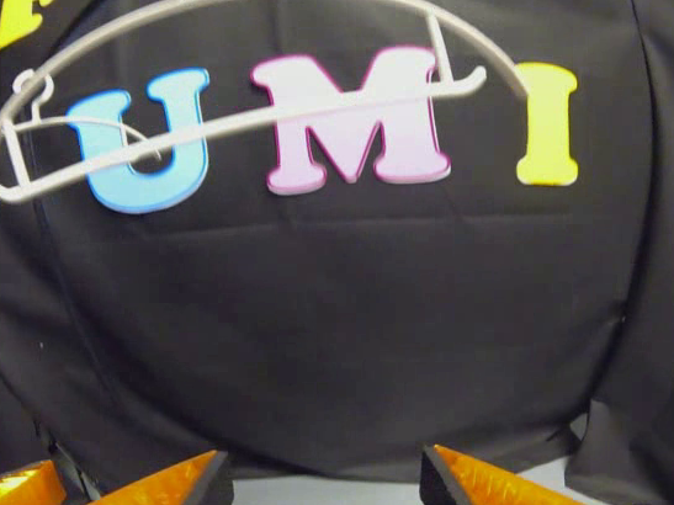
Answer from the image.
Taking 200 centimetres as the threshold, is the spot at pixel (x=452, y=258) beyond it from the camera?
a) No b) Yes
a)
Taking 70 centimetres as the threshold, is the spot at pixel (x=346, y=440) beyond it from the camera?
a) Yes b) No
a)
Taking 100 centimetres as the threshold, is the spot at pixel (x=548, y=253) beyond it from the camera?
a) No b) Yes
a)
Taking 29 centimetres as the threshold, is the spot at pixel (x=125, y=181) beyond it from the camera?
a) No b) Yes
b)
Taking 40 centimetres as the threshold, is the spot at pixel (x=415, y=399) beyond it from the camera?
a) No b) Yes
b)
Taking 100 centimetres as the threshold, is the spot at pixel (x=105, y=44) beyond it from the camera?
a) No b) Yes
a)
